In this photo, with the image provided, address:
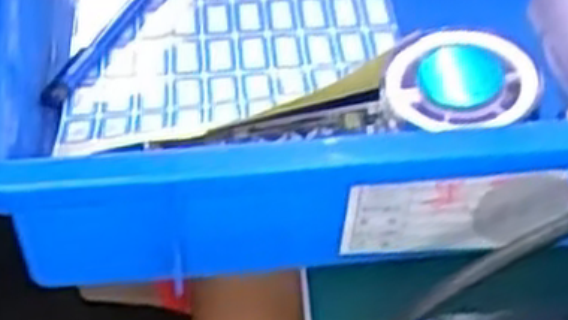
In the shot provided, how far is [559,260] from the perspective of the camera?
42.6cm

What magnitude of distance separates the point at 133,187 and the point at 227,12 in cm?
18.9

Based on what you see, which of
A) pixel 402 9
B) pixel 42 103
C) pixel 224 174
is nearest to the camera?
pixel 224 174

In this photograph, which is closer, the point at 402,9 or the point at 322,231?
the point at 322,231

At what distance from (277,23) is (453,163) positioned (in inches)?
7.16

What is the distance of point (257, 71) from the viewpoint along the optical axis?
1.625 ft

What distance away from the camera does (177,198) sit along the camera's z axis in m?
0.364

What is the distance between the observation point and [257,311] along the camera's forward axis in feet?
1.819

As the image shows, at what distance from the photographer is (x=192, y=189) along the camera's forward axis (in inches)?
14.23

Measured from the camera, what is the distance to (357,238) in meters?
0.408

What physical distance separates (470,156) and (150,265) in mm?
121

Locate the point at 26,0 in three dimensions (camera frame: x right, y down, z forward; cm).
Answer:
(-13.1, -8.1, 55.3)

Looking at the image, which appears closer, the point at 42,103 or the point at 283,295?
the point at 42,103

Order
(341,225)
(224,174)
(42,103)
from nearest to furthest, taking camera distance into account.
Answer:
(224,174), (341,225), (42,103)

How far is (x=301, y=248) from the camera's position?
40.4 cm

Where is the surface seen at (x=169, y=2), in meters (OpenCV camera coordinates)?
(-0.056, -0.077, 0.531)

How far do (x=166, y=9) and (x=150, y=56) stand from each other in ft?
0.117

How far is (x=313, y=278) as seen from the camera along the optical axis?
42.3 cm

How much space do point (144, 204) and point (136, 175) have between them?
1.4 centimetres

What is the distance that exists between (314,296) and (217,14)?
163mm

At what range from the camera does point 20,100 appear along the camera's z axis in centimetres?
47.1

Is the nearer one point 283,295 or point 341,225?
point 341,225

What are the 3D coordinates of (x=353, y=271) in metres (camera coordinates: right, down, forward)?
(0.026, 0.042, 0.422)
